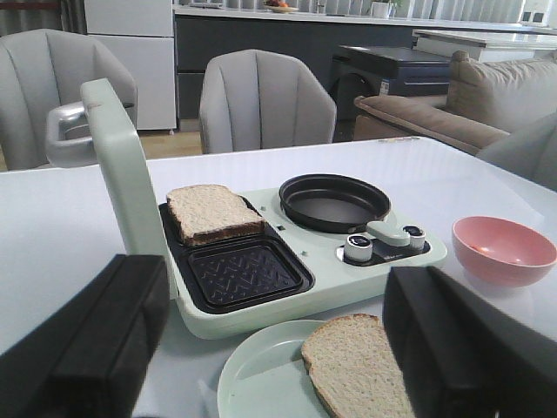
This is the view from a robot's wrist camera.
Query: Depth reading at the surface at (440, 389)?
A) 3.5 centimetres B) 7.4 centimetres
Result: B)
Query: Which object, the surface at (45, 73) or the surface at (75, 370), has more distance to the camera?
A) the surface at (75, 370) B) the surface at (45, 73)
Result: B)
Query: Which is closer to where the photo was taken from, the surface at (207, 224) or the surface at (306, 77)?
A) the surface at (306, 77) B) the surface at (207, 224)
Result: B)
Query: If you stretched a string from the surface at (207, 224) straight to the surface at (75, 370), how long would it be?
A) 30.1 centimetres B) 47.7 centimetres
Result: B)
